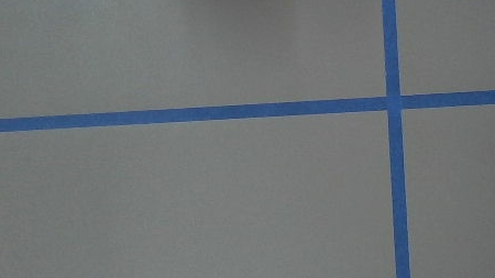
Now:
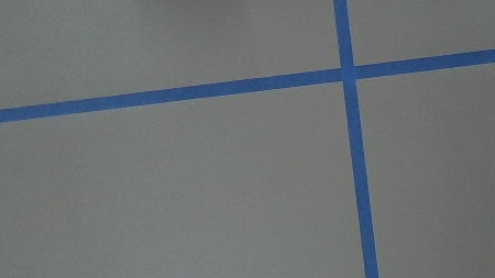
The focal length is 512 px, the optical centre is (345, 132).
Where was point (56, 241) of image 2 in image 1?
[79, 255]
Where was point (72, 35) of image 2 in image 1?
[117, 47]
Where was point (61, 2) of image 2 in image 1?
[109, 14]
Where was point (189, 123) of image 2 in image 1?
[227, 143]
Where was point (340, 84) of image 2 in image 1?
[385, 112]
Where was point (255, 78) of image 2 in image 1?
[298, 101]
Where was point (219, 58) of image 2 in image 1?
[263, 79]
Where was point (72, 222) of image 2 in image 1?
[97, 237]
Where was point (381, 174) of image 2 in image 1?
[421, 209]
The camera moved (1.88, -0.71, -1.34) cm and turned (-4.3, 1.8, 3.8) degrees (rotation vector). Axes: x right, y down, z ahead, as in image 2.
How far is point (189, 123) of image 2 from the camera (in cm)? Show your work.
Same point in image 1: (227, 143)
Lens distortion: small
Without the rotation = (227, 143) rotated by (4.3, -1.8, -3.8) degrees = (210, 113)
Disparity in x = 210 − 189 = 21 px
Pixels from centre = 210 − 345 = -135 px
Depth = (focal length × move right − pixels from centre × move ahead) / disparity = (512 × 1.88 − (-135) × (-1.34)) / 21 = (962.56 − 180.9) / 21 = 781.66 / 21 = 37.2 cm
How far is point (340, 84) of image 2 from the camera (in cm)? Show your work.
Same point in image 1: (385, 112)
Lens distortion: small
Without the rotation = (385, 112) rotated by (4.3, -1.8, -3.8) degrees = (366, 71)
Disparity in x = 366 − 340 = 26 px
Pixels from centre = 366 − 345 = 21 px
Depth = (focal length × move right − pixels from centre × move ahead) / disparity = (512 × 1.88 − 21 × (-1.34)) / 26 = (962.56 − (-28.14)) / 26 = 990.7 / 26 = 38.1 cm
